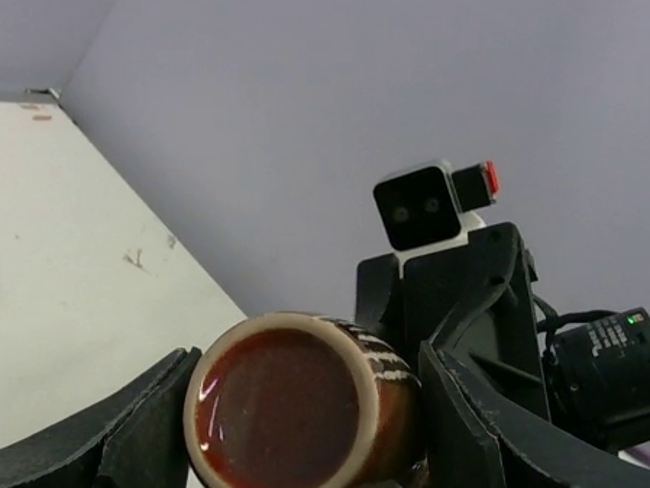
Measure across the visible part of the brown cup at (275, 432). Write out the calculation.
Real size: about 5.0 cm
Endpoints: (184, 432), (419, 432)
Size in the image = 419 - 184 = 235 px
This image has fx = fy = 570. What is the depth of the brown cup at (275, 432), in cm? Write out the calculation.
Distance = focal length * real size / size in the image = 570 * 5.0 / 235 = 12.1 cm
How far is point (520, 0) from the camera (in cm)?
58.6
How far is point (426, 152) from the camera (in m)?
0.66
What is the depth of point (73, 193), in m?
0.65
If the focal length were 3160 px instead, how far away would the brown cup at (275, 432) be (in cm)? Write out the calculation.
Distance = focal length * real size / size in the image = 3160 * 5.0 / 235 = 67.2 cm
